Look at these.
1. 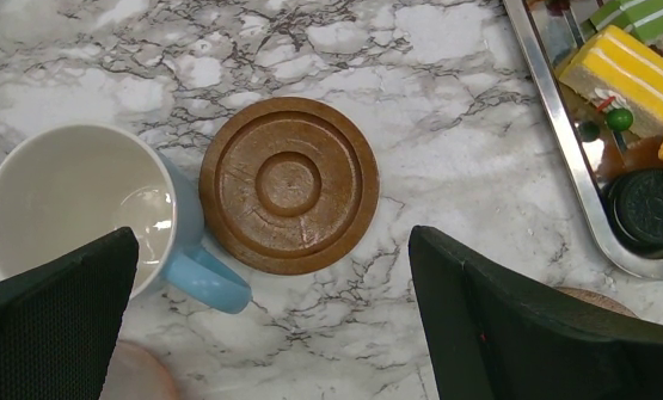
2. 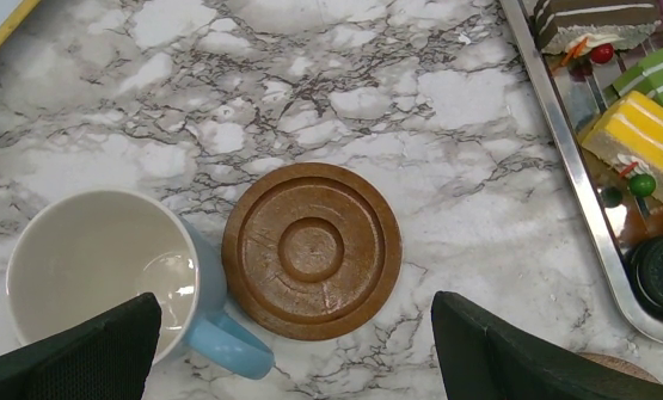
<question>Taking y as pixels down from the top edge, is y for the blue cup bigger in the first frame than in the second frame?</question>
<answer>no</answer>
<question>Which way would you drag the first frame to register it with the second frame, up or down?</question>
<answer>down</answer>
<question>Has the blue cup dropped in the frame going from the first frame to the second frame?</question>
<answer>yes</answer>
